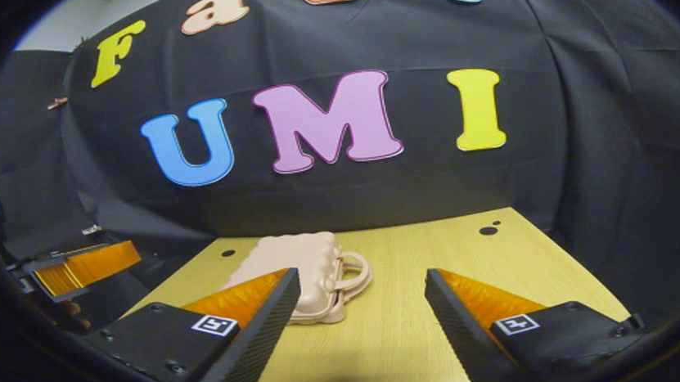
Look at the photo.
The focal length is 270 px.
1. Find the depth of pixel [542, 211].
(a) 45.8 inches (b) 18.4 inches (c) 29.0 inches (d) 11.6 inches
c
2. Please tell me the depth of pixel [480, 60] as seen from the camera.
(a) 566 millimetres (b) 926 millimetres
a
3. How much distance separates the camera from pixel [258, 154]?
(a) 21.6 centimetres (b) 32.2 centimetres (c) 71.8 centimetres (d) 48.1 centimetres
c
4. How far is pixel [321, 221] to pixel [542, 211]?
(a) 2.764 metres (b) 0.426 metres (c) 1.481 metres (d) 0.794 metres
d
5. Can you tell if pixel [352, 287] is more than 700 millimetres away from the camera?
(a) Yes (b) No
b
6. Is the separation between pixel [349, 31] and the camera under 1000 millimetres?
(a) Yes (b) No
a
